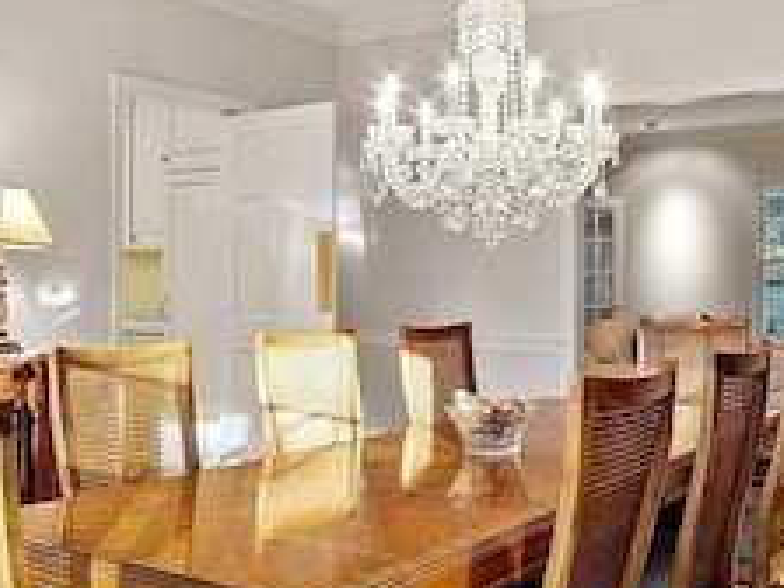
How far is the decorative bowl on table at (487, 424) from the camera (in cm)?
290.0
